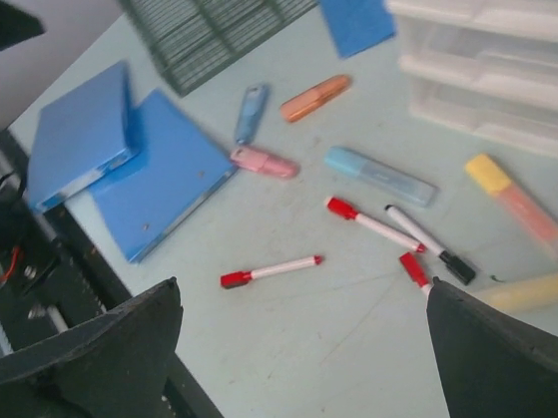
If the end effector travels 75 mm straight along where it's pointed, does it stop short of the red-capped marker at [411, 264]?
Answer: Yes
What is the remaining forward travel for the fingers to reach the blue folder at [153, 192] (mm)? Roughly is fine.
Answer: Approximately 292 mm
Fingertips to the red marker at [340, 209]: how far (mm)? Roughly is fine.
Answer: Approximately 280 mm
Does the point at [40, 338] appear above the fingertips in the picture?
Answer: No
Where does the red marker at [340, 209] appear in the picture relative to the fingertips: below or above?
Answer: Above
